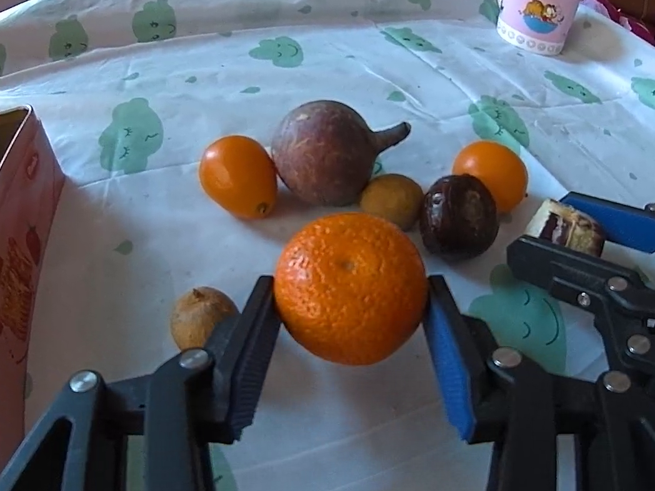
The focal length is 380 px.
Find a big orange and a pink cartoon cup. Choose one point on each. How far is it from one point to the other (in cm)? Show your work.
Big orange: pixel (349, 275), depth ≈ 9.9 cm
Pink cartoon cup: pixel (536, 2), depth ≈ 33.9 cm
Difference across the image ≈ 29.9 cm
Depth difference = 33.9 - 9.9 = 24.0 cm
Distance = √(difference across the image² + depth difference²) = √(29.9² + 24.0²) = 38.3 cm
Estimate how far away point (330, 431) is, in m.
0.105
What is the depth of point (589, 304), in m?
0.104
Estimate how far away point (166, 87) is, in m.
0.243
